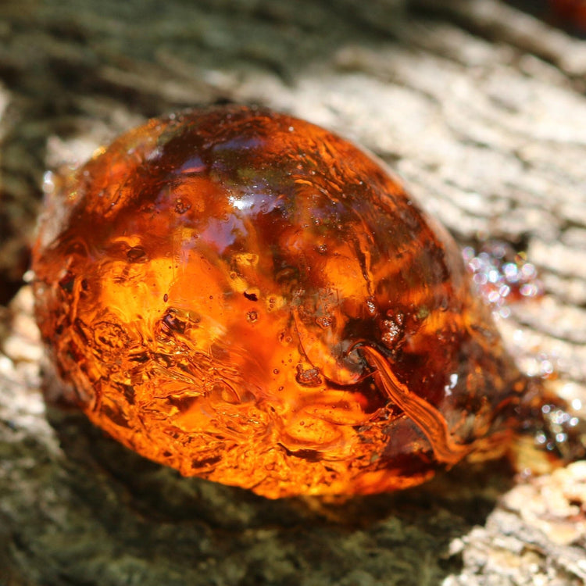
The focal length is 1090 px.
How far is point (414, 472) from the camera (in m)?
0.075
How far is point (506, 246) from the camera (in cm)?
9.2
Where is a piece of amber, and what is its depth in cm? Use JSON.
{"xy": [268, 309], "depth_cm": 6.8}
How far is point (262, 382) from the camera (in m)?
0.068
